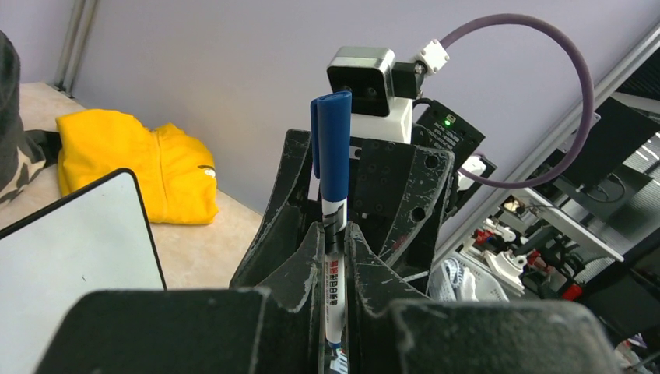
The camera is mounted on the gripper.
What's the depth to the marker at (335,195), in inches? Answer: 5.1
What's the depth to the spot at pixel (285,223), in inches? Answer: 8.4
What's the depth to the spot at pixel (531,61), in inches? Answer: 27.4
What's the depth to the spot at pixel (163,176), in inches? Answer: 26.2
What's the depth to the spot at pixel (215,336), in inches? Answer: 1.5
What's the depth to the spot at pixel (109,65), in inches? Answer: 31.2
